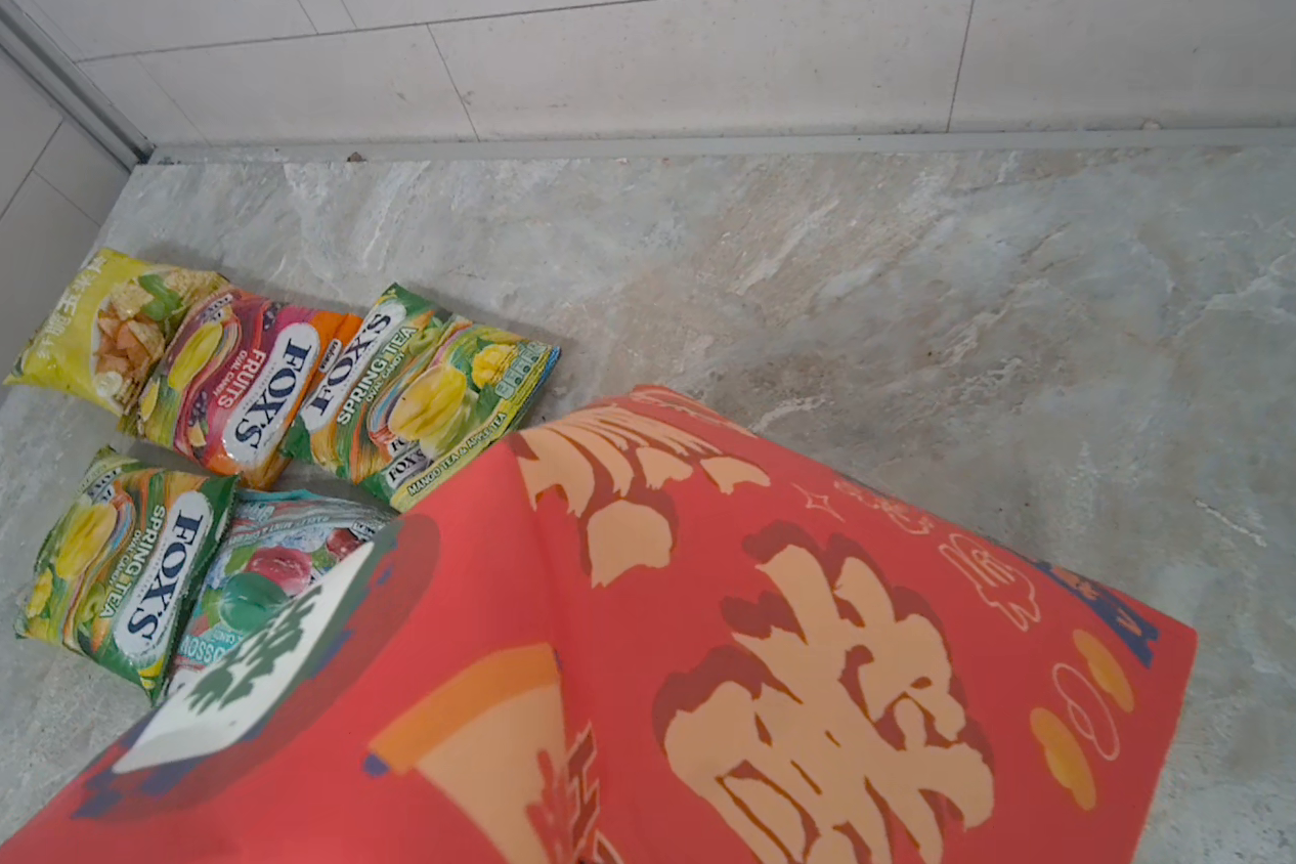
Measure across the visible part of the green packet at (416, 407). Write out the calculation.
Physical size ≈ 11.7 cm
Edges: (373, 494), (462, 316)
Size in the image = sqrt((462 - 373)^2 + (494 - 316)^2) = 199 px
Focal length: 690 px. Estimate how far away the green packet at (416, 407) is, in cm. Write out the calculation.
Depth = focal length * physical size / size in the image = 690 * 11.7 / 199 = 40.6 cm
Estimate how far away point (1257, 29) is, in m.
0.329
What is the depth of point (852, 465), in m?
0.349
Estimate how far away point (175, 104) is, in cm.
63.9
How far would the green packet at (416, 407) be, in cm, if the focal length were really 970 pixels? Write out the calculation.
Depth = focal length * physical size / size in the image = 970 * 11.7 / 199 = 57.0 cm
